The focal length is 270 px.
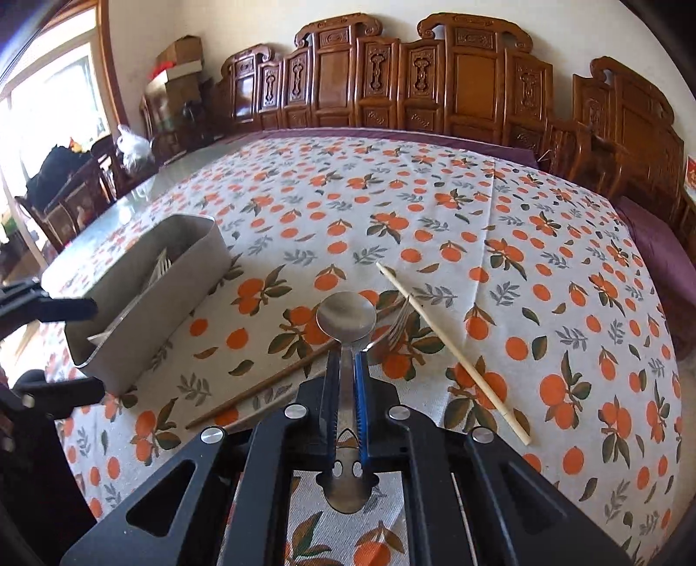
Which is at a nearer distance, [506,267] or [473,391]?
[473,391]

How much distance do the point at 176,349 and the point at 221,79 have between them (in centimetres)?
211.8

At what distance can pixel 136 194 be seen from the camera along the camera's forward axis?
62.0 centimetres

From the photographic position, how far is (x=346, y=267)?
256mm

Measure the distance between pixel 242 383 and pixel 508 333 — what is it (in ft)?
0.69

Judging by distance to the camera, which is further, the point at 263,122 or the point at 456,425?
the point at 263,122

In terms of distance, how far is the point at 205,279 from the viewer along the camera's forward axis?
9.55 inches

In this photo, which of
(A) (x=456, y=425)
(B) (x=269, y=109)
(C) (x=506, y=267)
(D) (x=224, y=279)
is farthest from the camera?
(B) (x=269, y=109)

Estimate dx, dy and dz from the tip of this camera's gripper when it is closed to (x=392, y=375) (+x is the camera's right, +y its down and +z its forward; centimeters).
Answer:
(3.0, 1.9, 4.7)

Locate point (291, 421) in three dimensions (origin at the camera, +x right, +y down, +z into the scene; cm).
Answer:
(-1.7, 3.9, 7.4)

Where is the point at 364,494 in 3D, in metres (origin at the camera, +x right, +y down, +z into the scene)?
(0.006, 0.070, 0.075)

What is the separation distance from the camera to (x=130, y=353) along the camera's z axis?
0.17m

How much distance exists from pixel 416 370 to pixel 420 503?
0.14 meters

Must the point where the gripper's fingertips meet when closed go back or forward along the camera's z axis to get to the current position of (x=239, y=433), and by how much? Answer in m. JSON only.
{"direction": "back", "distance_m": 0.055}

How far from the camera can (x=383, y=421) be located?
0.08 m

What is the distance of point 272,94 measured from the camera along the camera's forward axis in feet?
4.12

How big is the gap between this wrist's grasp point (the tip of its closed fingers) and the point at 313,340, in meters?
0.08

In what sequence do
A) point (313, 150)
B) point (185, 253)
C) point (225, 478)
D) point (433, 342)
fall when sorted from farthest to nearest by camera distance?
1. point (313, 150)
2. point (185, 253)
3. point (433, 342)
4. point (225, 478)

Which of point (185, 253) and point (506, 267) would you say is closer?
point (185, 253)

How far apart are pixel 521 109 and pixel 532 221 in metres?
0.93

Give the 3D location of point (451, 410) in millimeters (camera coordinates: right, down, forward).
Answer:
(68, 76, 152)

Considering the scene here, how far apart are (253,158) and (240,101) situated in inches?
53.37

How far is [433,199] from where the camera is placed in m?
0.34

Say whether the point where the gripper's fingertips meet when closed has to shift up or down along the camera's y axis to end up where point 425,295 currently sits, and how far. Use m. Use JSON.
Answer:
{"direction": "up", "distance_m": 0.035}

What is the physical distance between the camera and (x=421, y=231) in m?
0.28

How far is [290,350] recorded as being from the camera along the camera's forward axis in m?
0.20

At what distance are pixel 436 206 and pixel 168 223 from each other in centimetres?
34.9
